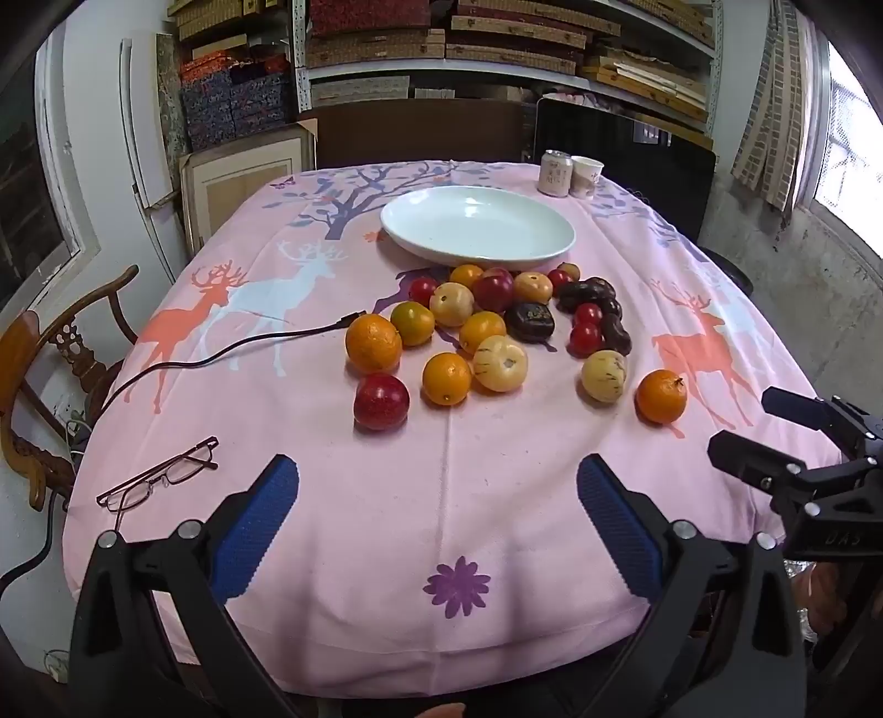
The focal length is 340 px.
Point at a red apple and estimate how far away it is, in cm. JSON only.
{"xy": [381, 402], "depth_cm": 21.6}
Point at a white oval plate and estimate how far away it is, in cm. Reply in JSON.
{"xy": [452, 225], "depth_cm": 45.3}
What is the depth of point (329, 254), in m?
0.407
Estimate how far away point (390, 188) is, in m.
0.583
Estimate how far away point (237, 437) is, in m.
0.221
